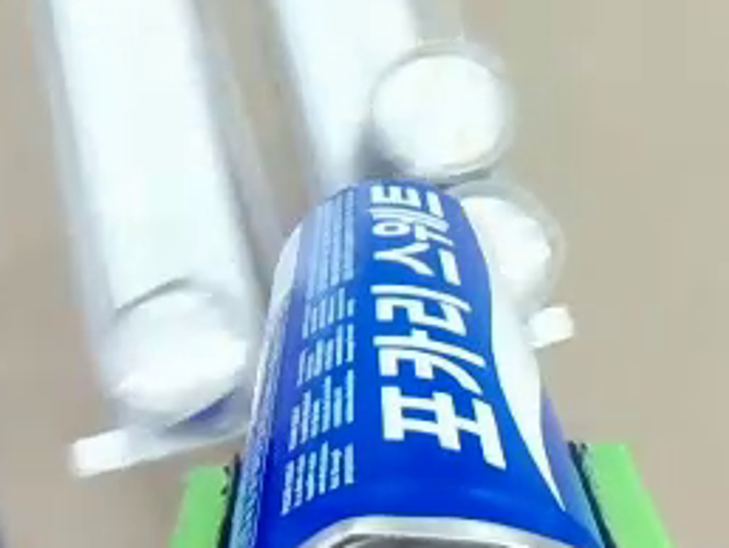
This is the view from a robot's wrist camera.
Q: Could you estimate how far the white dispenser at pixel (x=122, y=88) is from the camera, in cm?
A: 52.2 centimeters.
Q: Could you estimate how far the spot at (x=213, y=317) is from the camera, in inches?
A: 14.3 inches.
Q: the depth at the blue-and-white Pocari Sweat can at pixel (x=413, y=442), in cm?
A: 11.4 centimeters.
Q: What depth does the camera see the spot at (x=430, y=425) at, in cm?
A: 11.7 centimeters.
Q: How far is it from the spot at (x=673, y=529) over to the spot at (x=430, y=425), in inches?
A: 16.8 inches.
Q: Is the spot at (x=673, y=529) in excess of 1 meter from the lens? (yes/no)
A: No.
